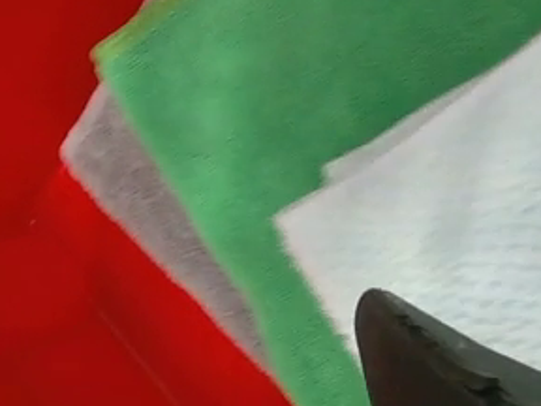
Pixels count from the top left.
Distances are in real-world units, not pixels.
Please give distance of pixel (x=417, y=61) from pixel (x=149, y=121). Around 7.9 cm.
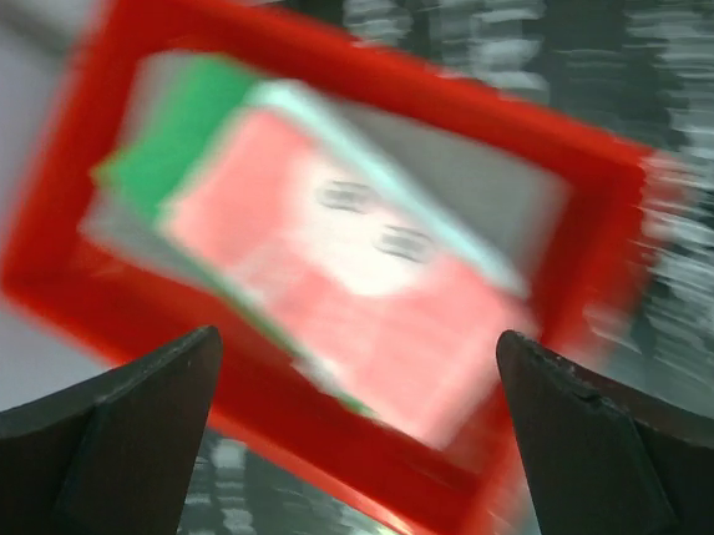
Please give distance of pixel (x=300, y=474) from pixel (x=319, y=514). Around 10.1 cm.
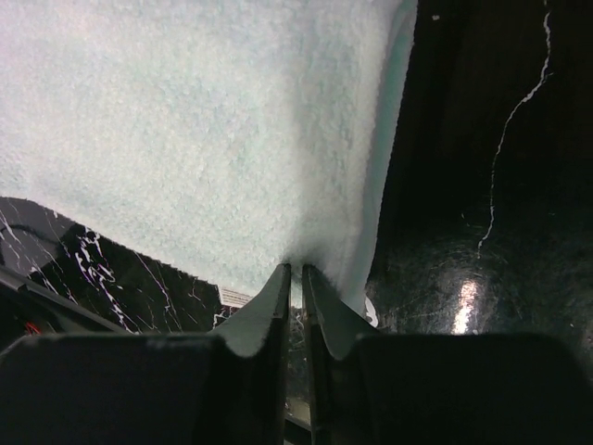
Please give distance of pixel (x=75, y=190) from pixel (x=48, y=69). Around 6.0 cm.
